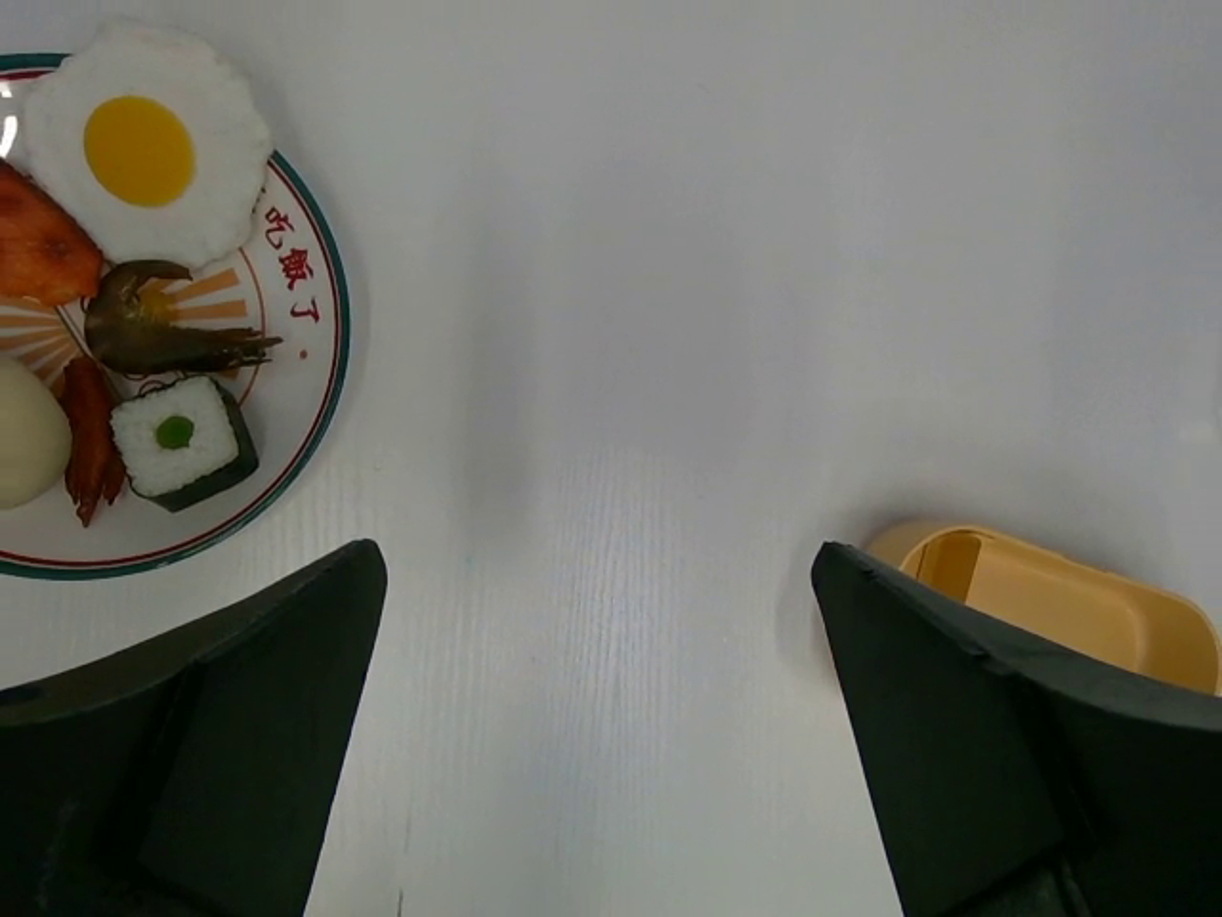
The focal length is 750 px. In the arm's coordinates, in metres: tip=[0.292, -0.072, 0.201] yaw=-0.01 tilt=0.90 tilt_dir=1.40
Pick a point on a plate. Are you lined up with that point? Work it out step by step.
Plate: pixel (281, 285)
Where the gripper would land if it went straight down: (523, 515)
Error right in the picture ≈ -0.104 m
Error up in the picture ≈ 0.095 m
Picture right, in the arm's axes = (cos(yaw), sin(yaw)) = (cos(-0.01), sin(-0.01)) = (1.000, -0.010)
Picture up, in the arm's axes = (-sin(yaw), cos(yaw)) = (0.010, 1.000)
Move = error right × picture right + error up × picture up = -0.104 × (1.000, -0.010) + 0.095 × (0.010, 1.000) = (-0.103, 0.096) m
Target = tip + move = (0.292, -0.072) + (-0.103, 0.096) = (0.189, 0.024) m
Distance to move = √((-0.103)² + 0.096²) = 0.141 m
Lined up (within 0.02 m)? 0.141 ≥ 0.02, so no
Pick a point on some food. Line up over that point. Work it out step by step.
Food: pixel (146, 134)
Where the gripper would land if it went straight down: (523, 515)
Error right in the picture ≈ -0.150 m
Error up in the picture ≈ 0.147 m
Picture right, in the arm's axes = (cos(yaw), sin(yaw)) = (cos(-0.01), sin(-0.01)) = (1.000, -0.010)
Picture up, in the arm's axes = (-sin(yaw), cos(yaw)) = (0.010, 1.000)
Move = error right × picture right + error up × picture up = -0.150 × (1.000, -0.010) + 0.147 × (0.010, 1.000) = (-0.149, 0.148) m
Target = tip + move = (0.292, -0.072) + (-0.149, 0.148) = (0.143, 0.076) m
Distance to move = √((-0.149)² + 0.148²) = 0.210 m
Lined up already (within 0.02 m)? 0.210 ≥ 0.02, so no
